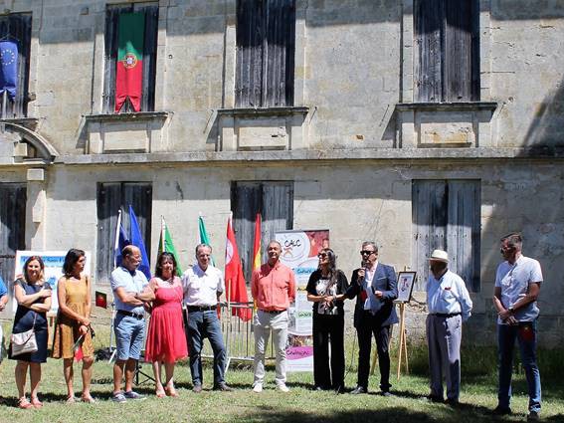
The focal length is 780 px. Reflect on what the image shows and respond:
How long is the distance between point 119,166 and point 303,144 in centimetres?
371

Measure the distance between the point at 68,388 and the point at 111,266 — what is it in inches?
268

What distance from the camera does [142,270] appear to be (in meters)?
11.7

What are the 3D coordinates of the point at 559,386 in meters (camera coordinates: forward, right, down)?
(11.33, 4.00, 2.53)

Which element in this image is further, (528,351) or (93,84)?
(93,84)

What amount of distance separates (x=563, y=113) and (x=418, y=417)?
24.1 ft

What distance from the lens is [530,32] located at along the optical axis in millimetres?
13664

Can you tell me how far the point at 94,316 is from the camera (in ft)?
50.6

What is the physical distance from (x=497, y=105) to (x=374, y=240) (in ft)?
10.4

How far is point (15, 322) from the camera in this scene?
833 centimetres

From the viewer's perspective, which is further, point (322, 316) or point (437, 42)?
point (437, 42)

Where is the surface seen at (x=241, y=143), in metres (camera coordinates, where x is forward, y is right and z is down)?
(14.67, -0.77, -1.28)

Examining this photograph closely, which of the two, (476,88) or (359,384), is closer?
(359,384)

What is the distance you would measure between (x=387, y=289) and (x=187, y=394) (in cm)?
273

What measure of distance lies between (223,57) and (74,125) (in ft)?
11.0

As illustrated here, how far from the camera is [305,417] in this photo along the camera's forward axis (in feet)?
26.8

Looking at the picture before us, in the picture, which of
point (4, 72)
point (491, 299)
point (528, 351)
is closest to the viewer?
point (528, 351)

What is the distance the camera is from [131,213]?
12616 millimetres

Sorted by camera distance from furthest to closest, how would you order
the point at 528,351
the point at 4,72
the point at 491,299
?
1. the point at 4,72
2. the point at 491,299
3. the point at 528,351

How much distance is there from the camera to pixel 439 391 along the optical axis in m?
9.16

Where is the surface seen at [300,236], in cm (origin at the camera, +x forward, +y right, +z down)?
(1168, 28, 37)

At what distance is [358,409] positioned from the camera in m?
8.59

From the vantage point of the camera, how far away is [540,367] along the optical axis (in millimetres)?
12439
